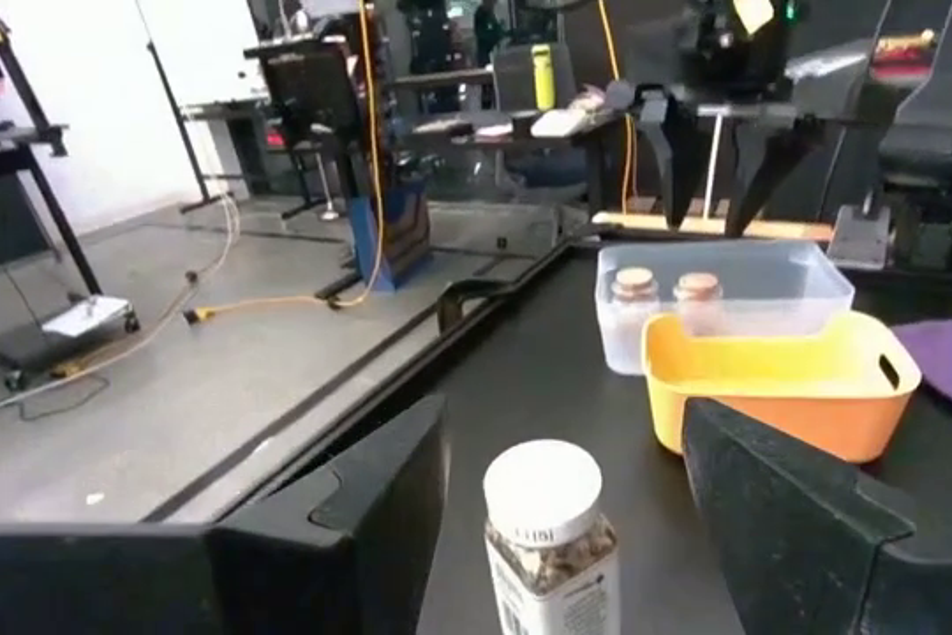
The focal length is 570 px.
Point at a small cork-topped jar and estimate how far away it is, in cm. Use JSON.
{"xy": [699, 291], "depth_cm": 45.4}
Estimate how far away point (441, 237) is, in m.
3.625
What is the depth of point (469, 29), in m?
3.427
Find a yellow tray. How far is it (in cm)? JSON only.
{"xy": [801, 397], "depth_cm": 32.0}
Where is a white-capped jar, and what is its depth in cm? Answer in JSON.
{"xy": [550, 535], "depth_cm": 20.1}
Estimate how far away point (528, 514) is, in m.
0.205
